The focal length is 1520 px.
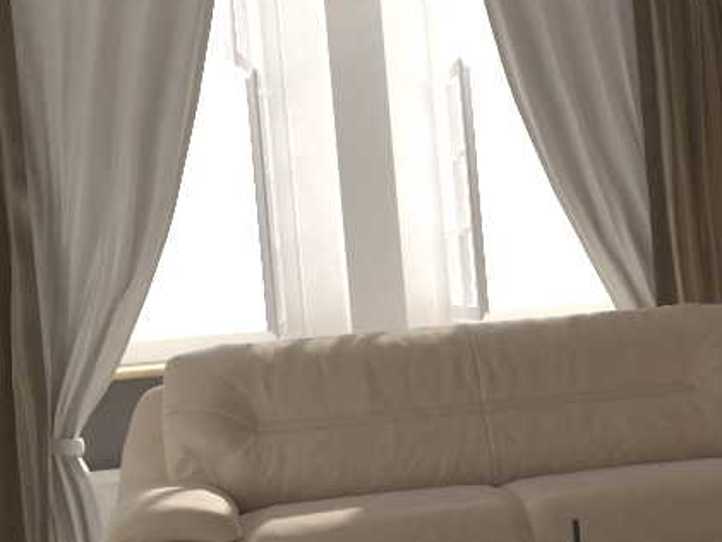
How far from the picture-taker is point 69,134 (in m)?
5.04

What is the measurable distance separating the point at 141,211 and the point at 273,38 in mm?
1143

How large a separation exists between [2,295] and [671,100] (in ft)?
7.47

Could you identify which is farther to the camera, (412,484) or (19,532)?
(19,532)

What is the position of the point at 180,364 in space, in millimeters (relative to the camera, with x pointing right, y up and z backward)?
(-512, -270, -4451)

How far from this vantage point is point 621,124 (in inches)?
204

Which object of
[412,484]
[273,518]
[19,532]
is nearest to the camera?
[273,518]

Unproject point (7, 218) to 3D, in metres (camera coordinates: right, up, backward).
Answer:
(-1.12, 0.16, -5.02)

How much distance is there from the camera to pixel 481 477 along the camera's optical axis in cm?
428

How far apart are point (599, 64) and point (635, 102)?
181 mm

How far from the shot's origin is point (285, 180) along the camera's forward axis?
19.4 ft

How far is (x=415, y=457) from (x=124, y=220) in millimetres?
1375

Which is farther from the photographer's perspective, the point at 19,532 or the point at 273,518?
the point at 19,532

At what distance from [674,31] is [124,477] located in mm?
2365

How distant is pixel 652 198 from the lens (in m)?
5.14

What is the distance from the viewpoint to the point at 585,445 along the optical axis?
4287mm

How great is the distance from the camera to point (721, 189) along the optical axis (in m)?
5.18

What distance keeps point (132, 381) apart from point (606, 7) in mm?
2206

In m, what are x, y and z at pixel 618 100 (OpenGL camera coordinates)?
(0.88, 0.59, -5.19)

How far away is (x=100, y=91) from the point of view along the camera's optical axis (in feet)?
16.5

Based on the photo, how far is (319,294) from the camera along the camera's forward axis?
19.1 feet

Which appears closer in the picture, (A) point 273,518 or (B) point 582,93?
(A) point 273,518

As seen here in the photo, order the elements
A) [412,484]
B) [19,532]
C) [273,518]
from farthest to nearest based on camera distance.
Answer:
[19,532], [412,484], [273,518]
